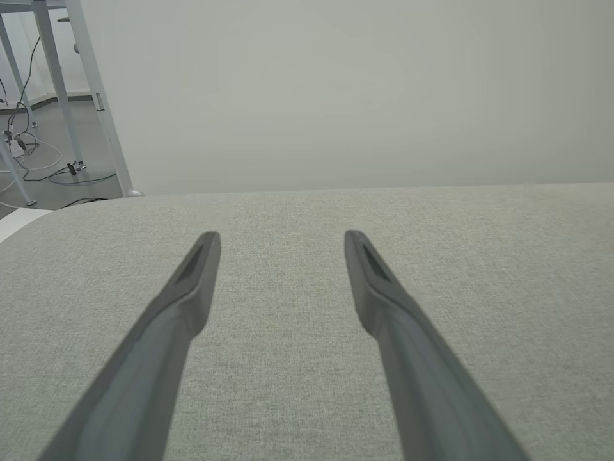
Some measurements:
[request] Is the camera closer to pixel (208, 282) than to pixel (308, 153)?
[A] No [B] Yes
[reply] B
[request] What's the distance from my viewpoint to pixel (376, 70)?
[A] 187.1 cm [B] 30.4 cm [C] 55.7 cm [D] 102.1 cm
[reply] C
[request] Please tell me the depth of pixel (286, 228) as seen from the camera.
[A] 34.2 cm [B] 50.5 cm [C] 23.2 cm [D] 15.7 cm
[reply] A
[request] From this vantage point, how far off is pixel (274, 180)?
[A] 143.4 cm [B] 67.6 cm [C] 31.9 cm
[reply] B
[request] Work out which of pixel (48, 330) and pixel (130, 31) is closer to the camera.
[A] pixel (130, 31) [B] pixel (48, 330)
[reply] B
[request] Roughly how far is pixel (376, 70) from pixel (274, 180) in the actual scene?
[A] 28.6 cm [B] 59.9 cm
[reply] A
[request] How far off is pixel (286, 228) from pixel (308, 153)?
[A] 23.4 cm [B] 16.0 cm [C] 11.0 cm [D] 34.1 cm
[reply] D
